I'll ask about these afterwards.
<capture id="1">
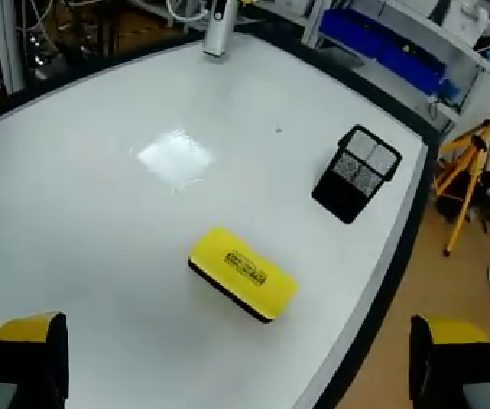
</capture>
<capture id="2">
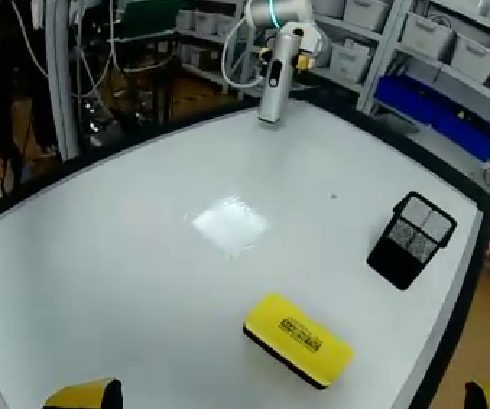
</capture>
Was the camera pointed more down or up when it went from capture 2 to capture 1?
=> Down.
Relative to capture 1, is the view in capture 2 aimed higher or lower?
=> Higher.
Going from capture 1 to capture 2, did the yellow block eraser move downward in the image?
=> Yes.
